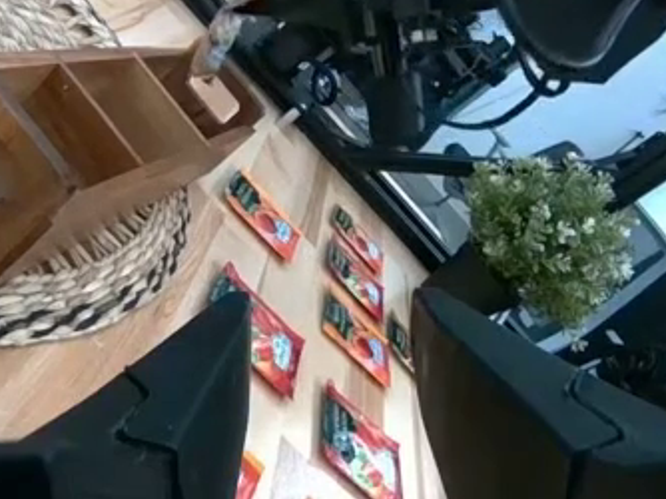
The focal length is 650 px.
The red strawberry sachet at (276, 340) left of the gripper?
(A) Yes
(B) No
A
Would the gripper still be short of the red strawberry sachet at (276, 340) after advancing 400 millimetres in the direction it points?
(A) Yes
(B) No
B
